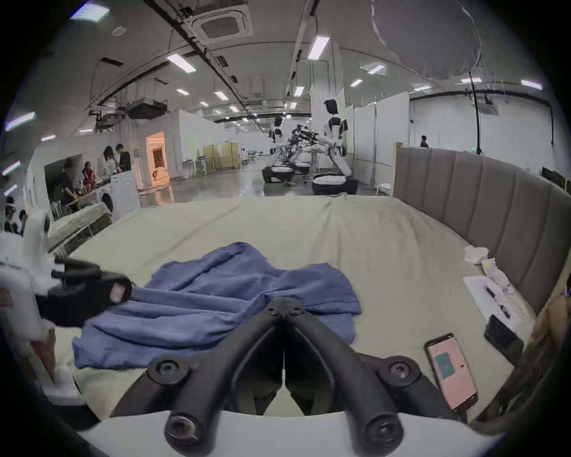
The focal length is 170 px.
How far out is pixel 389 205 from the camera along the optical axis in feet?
2.704

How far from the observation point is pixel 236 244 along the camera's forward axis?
1.564 ft

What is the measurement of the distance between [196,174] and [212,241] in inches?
284.88

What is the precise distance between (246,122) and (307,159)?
4.013 metres

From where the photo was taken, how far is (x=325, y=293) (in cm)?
29.4

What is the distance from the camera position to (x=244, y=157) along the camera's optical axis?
7.029 meters

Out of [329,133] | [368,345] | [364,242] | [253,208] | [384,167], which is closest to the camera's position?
[368,345]

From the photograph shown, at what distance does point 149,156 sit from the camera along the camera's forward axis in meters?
5.319

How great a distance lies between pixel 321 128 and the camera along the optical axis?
16.271 feet

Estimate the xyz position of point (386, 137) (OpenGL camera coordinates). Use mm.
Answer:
(1748, 1582, -2300)

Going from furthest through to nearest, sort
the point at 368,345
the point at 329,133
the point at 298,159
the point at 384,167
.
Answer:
the point at 298,159, the point at 384,167, the point at 329,133, the point at 368,345

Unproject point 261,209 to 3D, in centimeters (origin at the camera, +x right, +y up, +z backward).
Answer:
(-11.5, 9.4, -81.3)

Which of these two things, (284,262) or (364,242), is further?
(364,242)

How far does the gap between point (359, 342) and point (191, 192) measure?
4690mm

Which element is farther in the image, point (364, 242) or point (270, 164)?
point (270, 164)

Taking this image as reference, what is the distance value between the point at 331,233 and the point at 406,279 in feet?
0.950

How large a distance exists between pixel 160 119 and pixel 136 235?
769.4 centimetres

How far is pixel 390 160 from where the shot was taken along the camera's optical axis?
2338 mm

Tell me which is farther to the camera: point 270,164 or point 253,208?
point 270,164

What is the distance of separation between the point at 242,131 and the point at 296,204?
293.59 inches

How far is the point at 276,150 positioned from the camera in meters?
3.532

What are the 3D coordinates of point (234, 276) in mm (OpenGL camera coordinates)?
(-117, -109, -365)

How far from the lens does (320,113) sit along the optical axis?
15.629 ft
